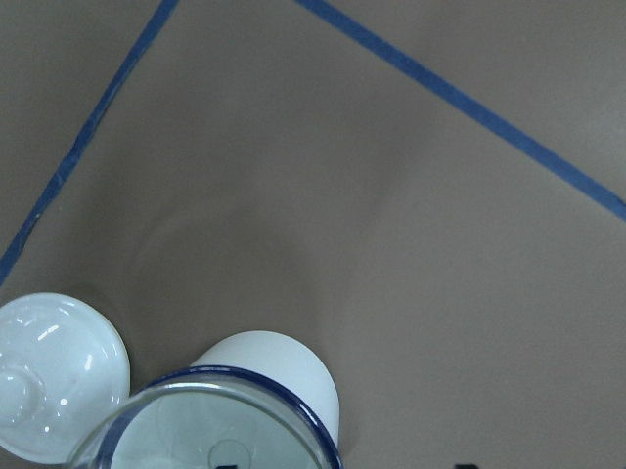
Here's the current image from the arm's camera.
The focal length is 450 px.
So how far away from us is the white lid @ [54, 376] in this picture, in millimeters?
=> 274 mm.
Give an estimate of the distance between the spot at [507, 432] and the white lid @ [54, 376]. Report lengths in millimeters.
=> They're about 276 mm apart.
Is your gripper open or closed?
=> I can't tell from this view.
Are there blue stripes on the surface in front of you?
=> Yes, there are.
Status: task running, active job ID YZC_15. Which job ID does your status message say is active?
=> The active job ID is YZC_15.
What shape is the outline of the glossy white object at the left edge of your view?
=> Its outline is round.
